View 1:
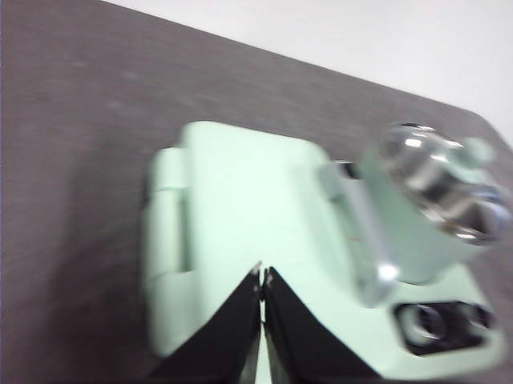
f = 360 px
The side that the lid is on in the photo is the right.
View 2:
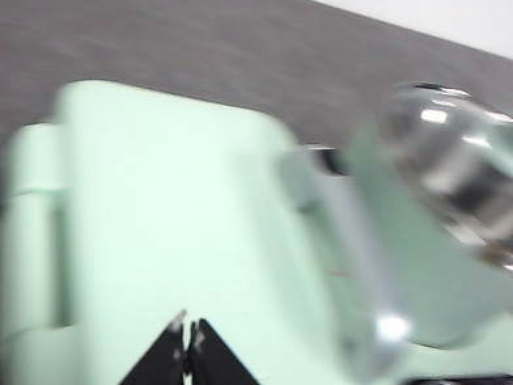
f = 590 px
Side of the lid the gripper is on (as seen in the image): left
